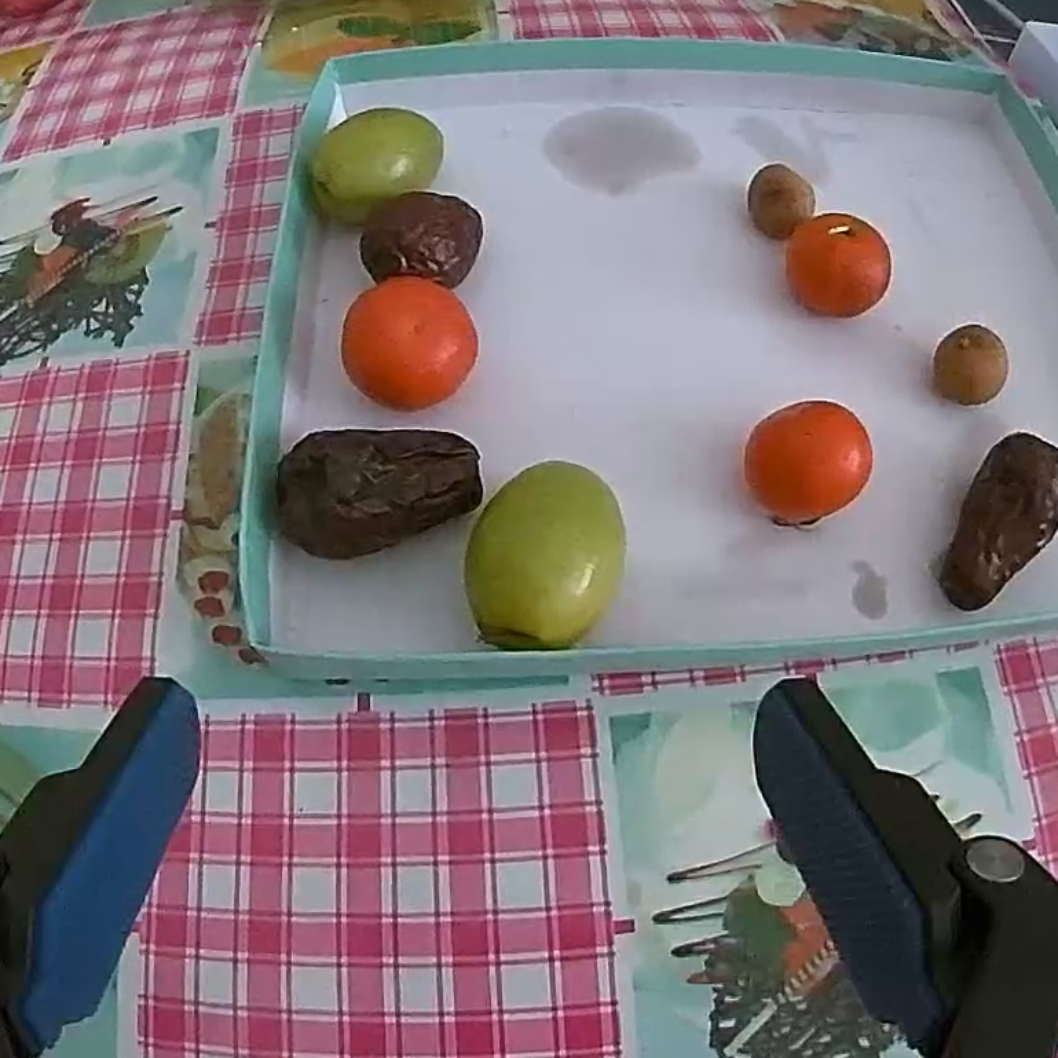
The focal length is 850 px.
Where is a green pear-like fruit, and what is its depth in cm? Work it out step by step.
Position in the image: (546, 548)
Edge pixels: (544, 462), (544, 648)
Size in pixels = 648 - 462 = 186 px
Physical size ≈ 4.7 cm
Depth = focal length * physical size / size in pixels = 850 * 4.7 / 186 = 21.5 cm
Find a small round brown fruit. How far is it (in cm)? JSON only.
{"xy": [967, 361], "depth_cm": 23.0}
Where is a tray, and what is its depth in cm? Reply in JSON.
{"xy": [639, 324], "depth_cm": 26.6}
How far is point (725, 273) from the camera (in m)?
0.27
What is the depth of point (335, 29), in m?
0.36
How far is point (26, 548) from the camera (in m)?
0.25
